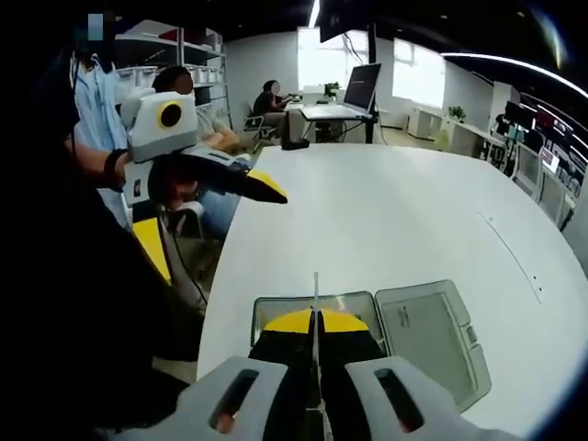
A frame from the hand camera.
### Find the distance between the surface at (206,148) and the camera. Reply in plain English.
7.3 in from the camera.

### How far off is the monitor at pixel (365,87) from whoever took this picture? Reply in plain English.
26.7 in.

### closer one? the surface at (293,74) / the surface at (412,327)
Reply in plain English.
The surface at (412,327) is closer to the camera.

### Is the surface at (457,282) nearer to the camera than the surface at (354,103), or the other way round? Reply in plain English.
The surface at (457,282) is the nearer one.

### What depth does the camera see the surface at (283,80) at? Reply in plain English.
That's 138.8 in.

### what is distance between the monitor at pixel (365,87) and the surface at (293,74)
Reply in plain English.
Roughly 156.9 in.

